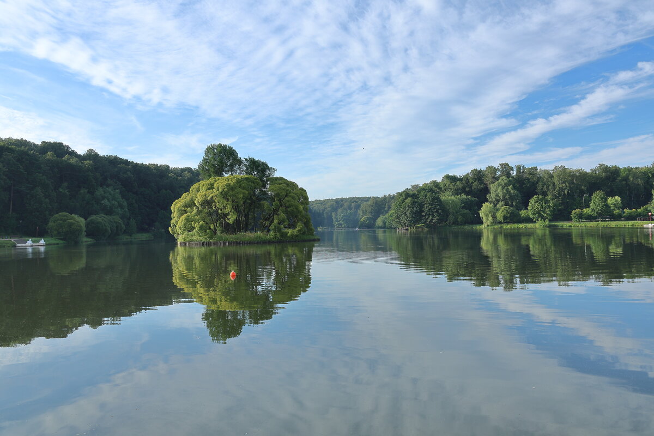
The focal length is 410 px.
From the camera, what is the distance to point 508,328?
10492 mm

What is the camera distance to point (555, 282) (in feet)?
58.5

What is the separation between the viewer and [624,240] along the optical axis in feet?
149

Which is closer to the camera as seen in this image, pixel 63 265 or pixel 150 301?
pixel 150 301

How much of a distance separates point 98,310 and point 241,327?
636 cm

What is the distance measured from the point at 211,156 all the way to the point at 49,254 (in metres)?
34.8

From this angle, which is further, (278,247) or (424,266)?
(278,247)

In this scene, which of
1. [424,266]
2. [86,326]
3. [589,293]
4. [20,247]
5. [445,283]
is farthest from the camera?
[20,247]

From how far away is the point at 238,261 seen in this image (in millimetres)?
31953

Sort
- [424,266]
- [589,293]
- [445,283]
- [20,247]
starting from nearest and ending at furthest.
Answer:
1. [589,293]
2. [445,283]
3. [424,266]
4. [20,247]

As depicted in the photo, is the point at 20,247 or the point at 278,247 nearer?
the point at 278,247

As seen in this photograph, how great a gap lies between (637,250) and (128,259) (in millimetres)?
41506

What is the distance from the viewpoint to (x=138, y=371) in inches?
321

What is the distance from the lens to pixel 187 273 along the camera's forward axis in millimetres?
24500

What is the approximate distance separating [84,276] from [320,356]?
20.9m

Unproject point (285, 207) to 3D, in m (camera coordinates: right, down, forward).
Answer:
(-6.45, -1.67, 64.19)

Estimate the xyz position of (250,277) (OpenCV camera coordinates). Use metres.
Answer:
(-4.07, 3.17, 21.77)

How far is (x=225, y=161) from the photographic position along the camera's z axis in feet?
251

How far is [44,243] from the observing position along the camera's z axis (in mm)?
68625

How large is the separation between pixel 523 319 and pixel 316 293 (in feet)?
25.6

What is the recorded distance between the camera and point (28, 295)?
1770cm

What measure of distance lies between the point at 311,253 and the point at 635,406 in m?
34.7

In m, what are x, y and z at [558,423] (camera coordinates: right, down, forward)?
(3.22, 2.86, 5.69)
